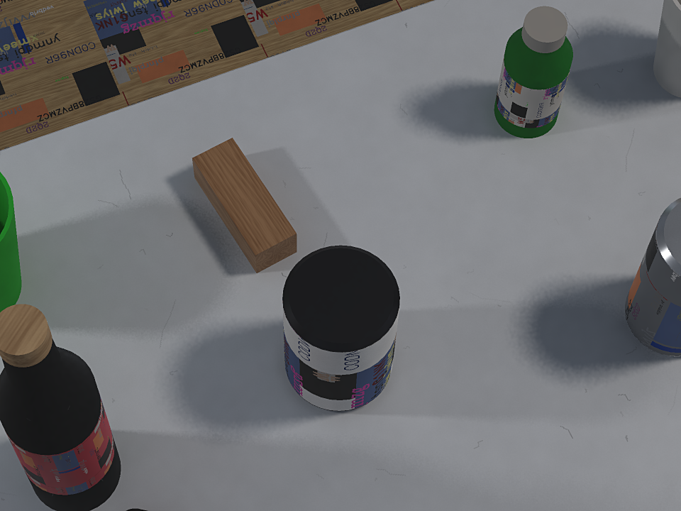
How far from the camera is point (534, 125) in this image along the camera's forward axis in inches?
46.09

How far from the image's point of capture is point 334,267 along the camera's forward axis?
101.5cm

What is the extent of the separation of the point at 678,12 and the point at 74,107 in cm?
126.6

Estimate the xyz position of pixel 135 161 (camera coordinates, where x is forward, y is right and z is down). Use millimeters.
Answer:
(1173, -150, -69)

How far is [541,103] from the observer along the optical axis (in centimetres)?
114.4

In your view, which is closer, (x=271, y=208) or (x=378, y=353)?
(x=378, y=353)

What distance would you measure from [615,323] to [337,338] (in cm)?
23.3

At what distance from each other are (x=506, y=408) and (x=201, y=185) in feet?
0.890

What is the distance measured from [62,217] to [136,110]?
102 millimetres

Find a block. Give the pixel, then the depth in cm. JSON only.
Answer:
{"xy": [245, 205], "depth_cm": 112.6}

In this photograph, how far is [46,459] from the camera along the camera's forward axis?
37.70 inches

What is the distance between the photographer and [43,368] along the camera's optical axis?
0.880 m

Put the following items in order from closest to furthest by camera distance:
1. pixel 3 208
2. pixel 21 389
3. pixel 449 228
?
pixel 21 389
pixel 3 208
pixel 449 228

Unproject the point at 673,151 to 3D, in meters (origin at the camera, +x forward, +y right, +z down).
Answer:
(1.185, 0.246, -0.077)

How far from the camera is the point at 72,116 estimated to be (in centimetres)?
222.1

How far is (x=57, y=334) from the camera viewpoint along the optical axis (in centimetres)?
111.1

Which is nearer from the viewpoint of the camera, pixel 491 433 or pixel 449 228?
pixel 491 433

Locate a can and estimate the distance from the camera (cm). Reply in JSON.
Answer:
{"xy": [340, 326], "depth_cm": 99.7}

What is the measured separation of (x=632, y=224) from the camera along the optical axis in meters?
1.157
